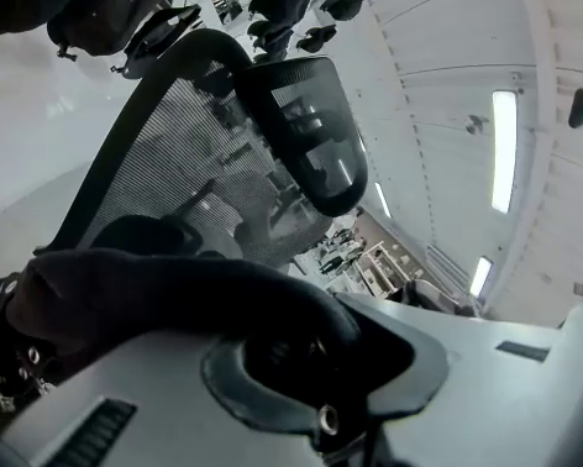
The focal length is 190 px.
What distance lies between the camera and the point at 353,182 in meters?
0.40

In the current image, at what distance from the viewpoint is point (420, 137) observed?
2233 mm

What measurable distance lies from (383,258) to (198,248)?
5.18m

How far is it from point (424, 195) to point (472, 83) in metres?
2.51

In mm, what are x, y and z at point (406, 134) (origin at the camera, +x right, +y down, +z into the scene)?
(1935, -1656, 2477)

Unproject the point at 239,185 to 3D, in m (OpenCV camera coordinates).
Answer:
(-0.103, -0.089, 0.351)

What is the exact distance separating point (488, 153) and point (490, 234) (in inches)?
53.06

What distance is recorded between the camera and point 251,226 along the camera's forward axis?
41.6 cm

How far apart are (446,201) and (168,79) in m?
3.71

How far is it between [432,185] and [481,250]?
1.45 m

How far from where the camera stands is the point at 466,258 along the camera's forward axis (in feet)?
9.21

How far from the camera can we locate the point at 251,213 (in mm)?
399

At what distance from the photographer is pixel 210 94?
0.23m

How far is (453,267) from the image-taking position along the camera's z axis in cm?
323.4

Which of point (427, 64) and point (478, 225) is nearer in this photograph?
point (427, 64)

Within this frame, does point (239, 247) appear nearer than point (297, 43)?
Yes

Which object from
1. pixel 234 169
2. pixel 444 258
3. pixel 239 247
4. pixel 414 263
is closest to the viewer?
pixel 234 169

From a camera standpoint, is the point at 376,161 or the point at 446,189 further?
the point at 376,161

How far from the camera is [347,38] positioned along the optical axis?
2.01 meters

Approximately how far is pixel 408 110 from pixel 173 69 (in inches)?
123.71

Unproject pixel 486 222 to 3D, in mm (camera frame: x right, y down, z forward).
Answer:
(2794, -33, 1855)

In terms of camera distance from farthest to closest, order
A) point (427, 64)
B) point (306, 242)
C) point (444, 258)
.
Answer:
point (444, 258), point (427, 64), point (306, 242)

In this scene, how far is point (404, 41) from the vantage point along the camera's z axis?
122.8 centimetres
